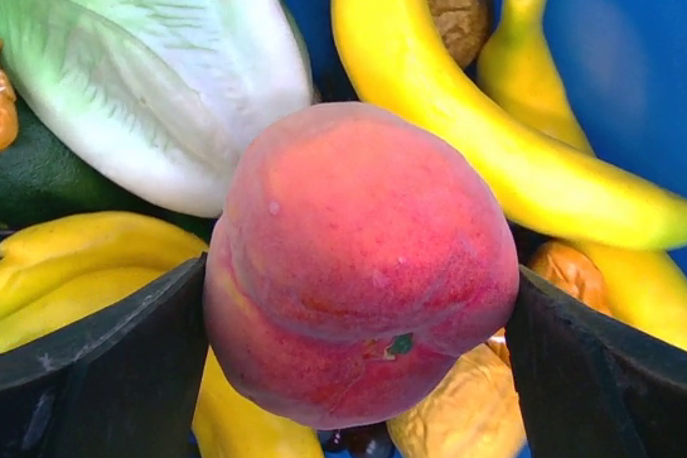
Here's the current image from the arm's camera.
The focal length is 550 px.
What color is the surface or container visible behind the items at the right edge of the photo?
Bright blue
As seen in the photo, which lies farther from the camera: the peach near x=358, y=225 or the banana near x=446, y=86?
The banana
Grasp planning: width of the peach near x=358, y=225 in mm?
72mm
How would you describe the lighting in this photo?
Bright, with vivid colors
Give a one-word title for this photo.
Produce
